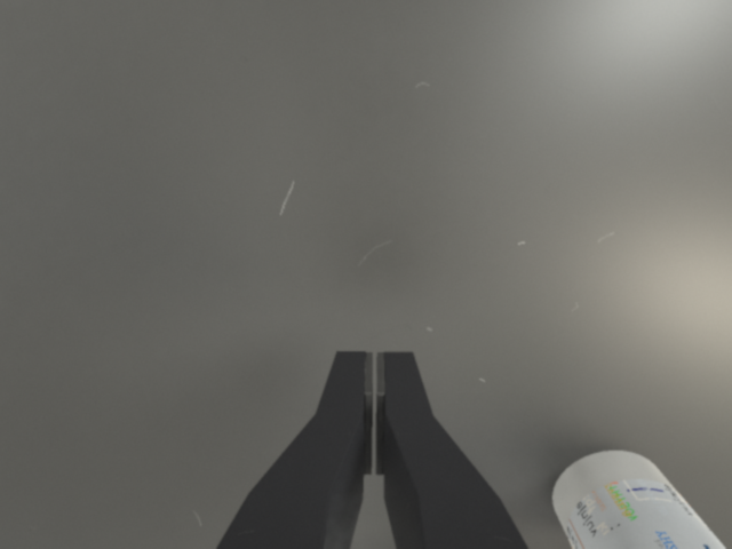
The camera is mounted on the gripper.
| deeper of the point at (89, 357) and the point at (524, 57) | The point at (89, 357). |
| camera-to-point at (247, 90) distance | 13 centimetres. |
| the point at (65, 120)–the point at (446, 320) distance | 15 centimetres. |
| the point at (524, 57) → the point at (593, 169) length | 4 centimetres. |
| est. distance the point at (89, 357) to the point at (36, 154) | 8 centimetres. |
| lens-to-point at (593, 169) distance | 13 centimetres. |
